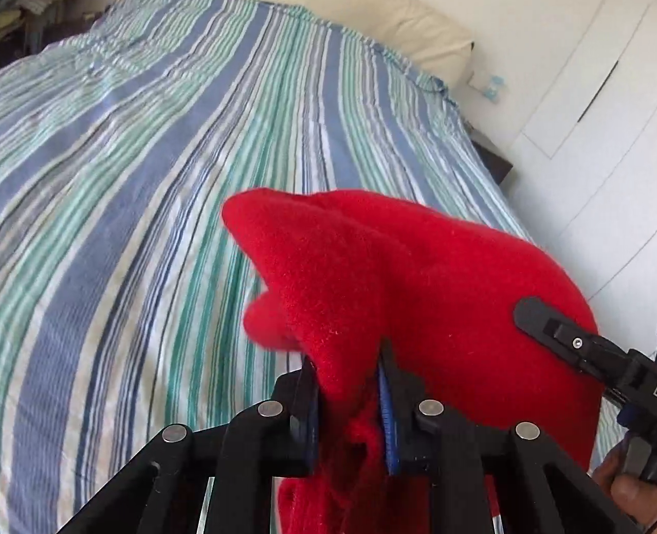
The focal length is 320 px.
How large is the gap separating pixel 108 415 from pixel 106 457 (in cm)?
3.4

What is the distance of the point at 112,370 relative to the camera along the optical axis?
8.17 inches

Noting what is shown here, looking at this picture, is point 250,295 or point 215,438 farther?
point 250,295

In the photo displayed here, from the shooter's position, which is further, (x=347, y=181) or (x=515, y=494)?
(x=347, y=181)

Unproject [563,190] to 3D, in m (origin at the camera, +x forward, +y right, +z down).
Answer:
(1.313, 1.237, -0.412)

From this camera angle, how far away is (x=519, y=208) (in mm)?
1630

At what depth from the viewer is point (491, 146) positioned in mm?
1527

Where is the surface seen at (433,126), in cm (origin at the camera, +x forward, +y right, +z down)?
(110.0, 39.9, -54.6)

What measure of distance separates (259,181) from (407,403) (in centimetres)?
42.4

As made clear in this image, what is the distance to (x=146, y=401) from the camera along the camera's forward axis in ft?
0.677

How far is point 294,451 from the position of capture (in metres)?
0.066

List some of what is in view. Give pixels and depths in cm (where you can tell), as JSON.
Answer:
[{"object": "striped bed", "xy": [119, 156], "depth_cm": 37.6}, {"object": "red fleece garment", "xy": [403, 284]}]

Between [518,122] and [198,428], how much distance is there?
2186 millimetres

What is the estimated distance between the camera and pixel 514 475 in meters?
0.050

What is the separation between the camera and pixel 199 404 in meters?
0.225

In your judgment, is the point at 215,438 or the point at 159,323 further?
the point at 159,323

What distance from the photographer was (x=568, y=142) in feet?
4.211

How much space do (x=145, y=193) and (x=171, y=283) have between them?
0.149 m
